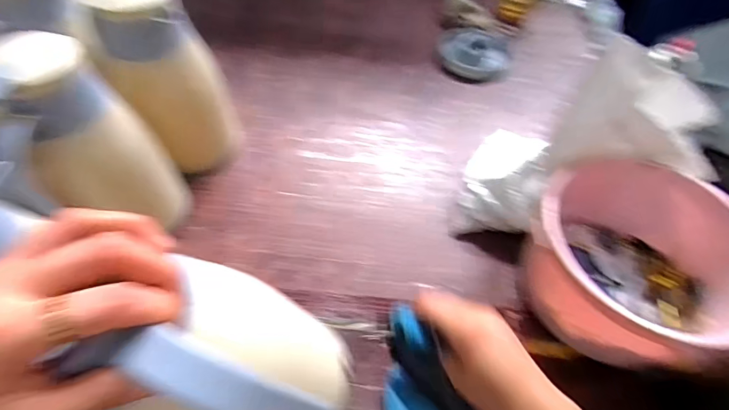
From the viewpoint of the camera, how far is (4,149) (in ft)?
1.17

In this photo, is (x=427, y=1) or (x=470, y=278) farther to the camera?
(x=427, y=1)

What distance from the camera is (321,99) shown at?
728mm

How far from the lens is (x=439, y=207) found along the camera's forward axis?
0.58 m

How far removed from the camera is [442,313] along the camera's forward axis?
0.33 m

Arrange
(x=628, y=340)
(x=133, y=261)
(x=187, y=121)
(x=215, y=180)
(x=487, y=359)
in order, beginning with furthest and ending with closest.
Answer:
(x=215, y=180), (x=187, y=121), (x=628, y=340), (x=487, y=359), (x=133, y=261)

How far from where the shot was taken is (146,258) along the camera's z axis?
198 mm

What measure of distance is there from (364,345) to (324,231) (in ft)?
0.56

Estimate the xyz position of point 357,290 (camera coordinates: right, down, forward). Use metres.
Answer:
(-0.009, 0.111, 0.520)

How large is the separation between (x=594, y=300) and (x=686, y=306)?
0.15m

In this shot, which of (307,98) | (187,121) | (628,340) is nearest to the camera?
(628,340)

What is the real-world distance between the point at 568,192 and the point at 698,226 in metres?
0.16

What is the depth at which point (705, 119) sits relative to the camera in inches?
17.90

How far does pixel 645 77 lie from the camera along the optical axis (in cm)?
41.6

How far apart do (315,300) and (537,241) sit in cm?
27.1

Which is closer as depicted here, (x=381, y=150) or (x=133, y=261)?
(x=133, y=261)

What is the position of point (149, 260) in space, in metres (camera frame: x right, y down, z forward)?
(-0.107, 0.028, 0.199)

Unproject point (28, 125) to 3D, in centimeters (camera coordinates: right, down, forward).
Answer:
(-30.9, -7.3, 36.9)

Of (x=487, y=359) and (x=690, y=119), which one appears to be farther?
(x=690, y=119)

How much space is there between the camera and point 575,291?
0.40 metres

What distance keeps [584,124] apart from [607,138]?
3.5 centimetres

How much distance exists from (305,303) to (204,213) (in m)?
0.20

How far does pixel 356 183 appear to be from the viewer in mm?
619
